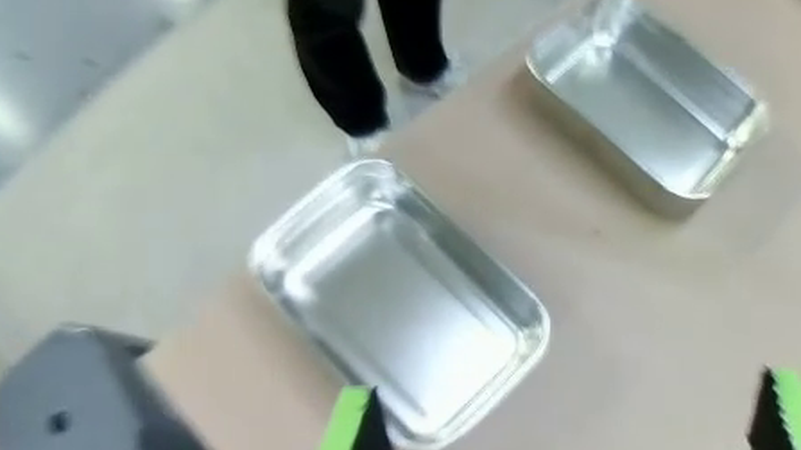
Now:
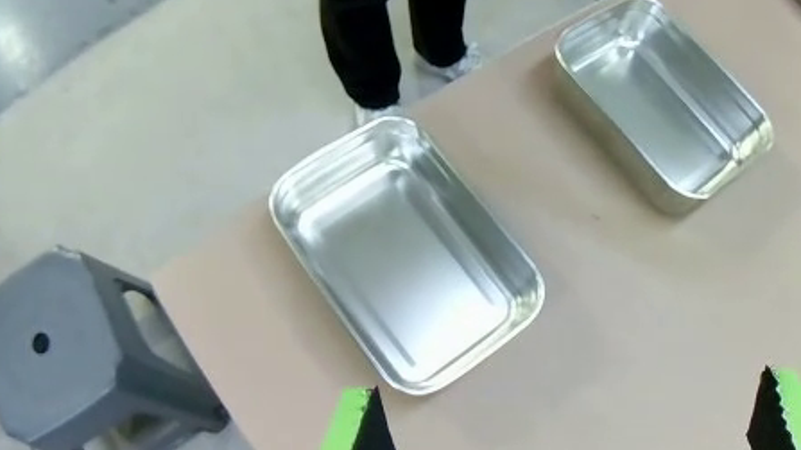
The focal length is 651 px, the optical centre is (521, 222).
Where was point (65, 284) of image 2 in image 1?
[76, 360]
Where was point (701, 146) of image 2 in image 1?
[695, 139]
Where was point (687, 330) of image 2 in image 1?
[704, 336]
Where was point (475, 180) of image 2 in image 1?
[463, 210]
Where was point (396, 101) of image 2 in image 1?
[386, 125]
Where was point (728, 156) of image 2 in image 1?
[724, 147]
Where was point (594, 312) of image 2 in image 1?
[605, 332]
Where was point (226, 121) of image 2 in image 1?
[218, 168]
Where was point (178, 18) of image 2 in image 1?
[156, 72]
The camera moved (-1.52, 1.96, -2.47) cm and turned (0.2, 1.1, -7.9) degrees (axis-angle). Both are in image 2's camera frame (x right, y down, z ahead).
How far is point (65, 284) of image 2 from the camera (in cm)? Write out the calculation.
In image 1: (76, 360)
Lens distortion: too large to triangulate
Estimated depth ≈ 83.8 cm
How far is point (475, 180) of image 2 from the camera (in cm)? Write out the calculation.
In image 1: (463, 210)
Lens distortion: small
Without the rotation = (463, 210) rotated by (-0.2, -1.1, 7.9) degrees = (452, 204)
Disparity in y = 204 − 180 = 24 px
Pixels from centre = 204 − 222 = -18 px
Depth = (focal length × move down − pixels from centre × move ahead) / disparity = (651 × 1.96 − (-18) × (-2.47)) / 24 = (1275.96 − 44.46) / 24 = 1231.5 / 24 = 51.3 cm
